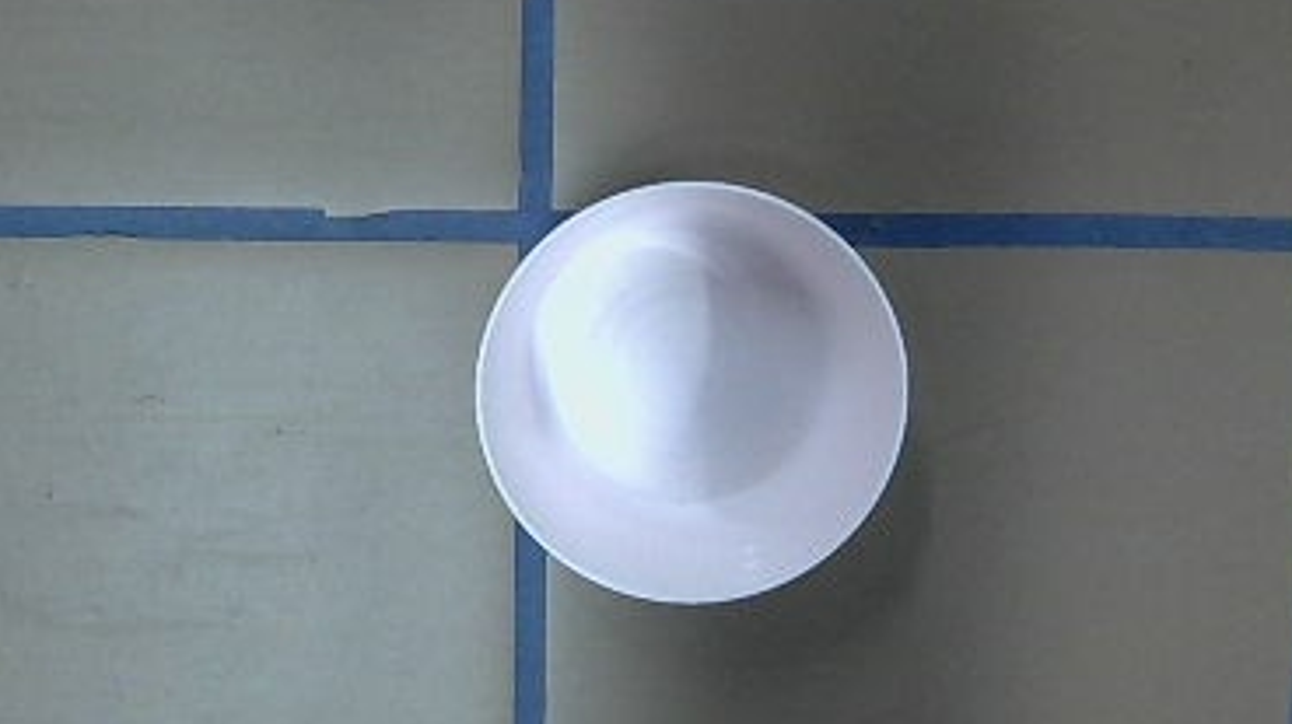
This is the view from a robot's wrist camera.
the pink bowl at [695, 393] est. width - 0.12 metres
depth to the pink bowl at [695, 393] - 0.49 metres
